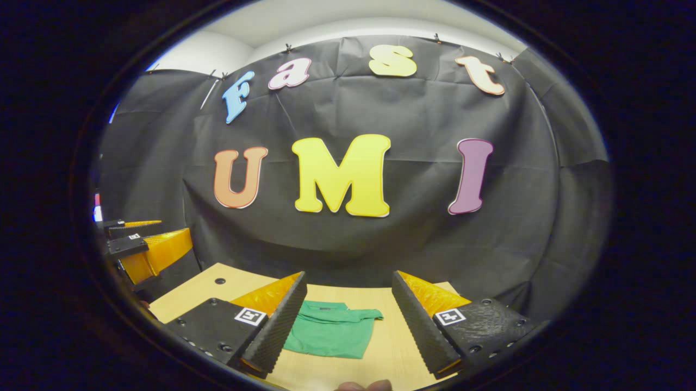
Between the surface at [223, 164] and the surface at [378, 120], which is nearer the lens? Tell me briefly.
Pretty sure it's the surface at [378, 120].
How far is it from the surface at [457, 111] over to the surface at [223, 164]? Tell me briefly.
I get 1031 millimeters.
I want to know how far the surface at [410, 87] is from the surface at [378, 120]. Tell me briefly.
Roughly 236 millimeters.
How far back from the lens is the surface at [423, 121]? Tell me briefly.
Close to 519 millimeters.
